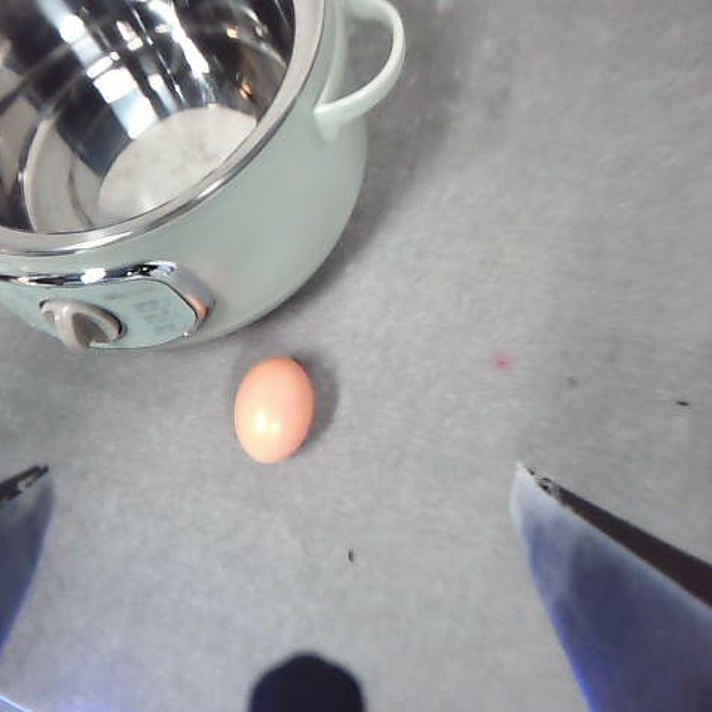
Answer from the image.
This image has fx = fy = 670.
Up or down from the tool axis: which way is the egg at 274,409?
down

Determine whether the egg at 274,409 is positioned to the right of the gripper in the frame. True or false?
false

